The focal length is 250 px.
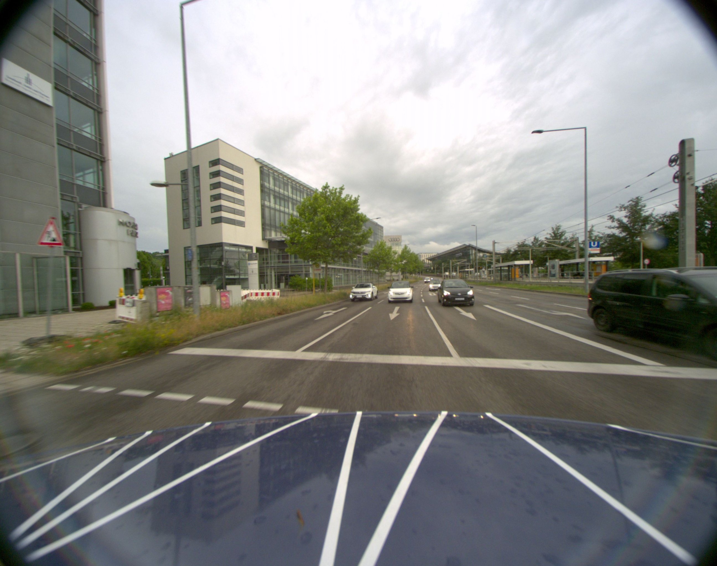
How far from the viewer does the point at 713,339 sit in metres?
4.36

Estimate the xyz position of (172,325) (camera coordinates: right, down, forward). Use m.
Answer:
(-6.06, 1.28, 8.13)

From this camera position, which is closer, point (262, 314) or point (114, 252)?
point (262, 314)

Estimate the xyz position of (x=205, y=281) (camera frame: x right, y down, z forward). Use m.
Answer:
(-24.41, -0.67, 39.76)

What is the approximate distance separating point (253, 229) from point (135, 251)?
25.1m

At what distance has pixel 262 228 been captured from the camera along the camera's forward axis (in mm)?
44798

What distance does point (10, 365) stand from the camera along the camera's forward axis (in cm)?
514

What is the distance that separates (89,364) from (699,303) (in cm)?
1154

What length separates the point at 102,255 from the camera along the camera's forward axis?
1704 cm

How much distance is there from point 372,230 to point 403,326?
1485cm

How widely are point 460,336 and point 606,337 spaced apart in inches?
143

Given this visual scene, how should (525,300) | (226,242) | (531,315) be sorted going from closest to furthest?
1. (531,315)
2. (525,300)
3. (226,242)

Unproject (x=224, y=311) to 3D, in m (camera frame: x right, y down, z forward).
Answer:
(-5.63, 1.09, 10.50)

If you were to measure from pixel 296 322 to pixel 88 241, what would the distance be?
17.1m

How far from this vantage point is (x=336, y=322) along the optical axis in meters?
10.6

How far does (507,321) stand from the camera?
9579 mm

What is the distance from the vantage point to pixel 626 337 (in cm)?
673

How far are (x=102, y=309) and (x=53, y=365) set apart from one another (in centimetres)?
1412

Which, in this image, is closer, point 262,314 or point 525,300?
point 262,314

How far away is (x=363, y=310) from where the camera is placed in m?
14.2

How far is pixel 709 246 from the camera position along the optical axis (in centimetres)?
3260

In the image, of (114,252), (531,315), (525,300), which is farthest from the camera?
(114,252)

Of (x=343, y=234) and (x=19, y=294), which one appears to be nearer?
(x=19, y=294)
